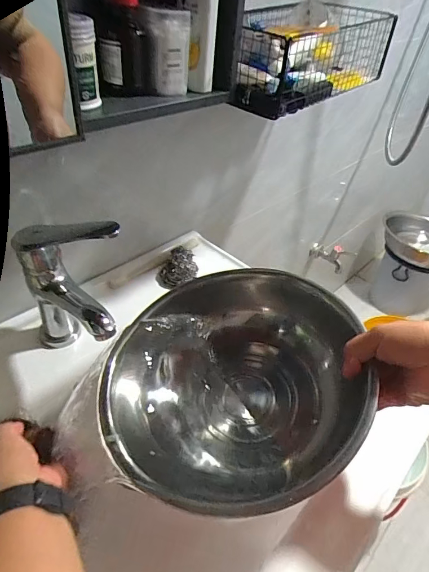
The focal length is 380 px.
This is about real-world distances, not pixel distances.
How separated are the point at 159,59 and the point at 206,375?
351 millimetres

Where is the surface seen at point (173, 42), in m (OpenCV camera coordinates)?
(-0.043, -0.252, 0.397)

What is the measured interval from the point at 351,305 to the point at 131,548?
1452 mm

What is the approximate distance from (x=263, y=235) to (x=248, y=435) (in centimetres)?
64.2

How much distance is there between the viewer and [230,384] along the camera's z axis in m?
0.453

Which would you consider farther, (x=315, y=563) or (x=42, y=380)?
(x=42, y=380)

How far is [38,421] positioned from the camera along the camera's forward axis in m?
0.453

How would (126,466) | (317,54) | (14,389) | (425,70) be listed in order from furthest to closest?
1. (425,70)
2. (317,54)
3. (14,389)
4. (126,466)

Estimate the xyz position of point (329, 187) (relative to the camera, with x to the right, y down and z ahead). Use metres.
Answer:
(0.410, -0.349, 1.362)

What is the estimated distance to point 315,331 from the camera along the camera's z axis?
16.14 inches

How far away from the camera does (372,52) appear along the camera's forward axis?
568 mm

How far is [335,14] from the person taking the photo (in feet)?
1.964

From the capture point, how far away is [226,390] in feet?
1.462

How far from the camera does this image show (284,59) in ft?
1.573

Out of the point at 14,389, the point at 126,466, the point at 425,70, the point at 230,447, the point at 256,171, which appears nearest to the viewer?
the point at 126,466

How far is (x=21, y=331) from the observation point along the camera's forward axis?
50.0 cm

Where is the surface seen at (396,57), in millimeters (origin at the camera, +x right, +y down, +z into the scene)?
(474, -595, 997)

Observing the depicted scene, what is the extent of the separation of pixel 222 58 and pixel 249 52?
42 millimetres

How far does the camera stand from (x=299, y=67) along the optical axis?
0.515 m

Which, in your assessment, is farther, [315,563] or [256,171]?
[256,171]

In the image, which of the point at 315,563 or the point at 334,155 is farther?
the point at 334,155

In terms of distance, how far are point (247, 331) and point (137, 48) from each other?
1.090ft

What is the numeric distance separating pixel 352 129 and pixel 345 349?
0.973 meters
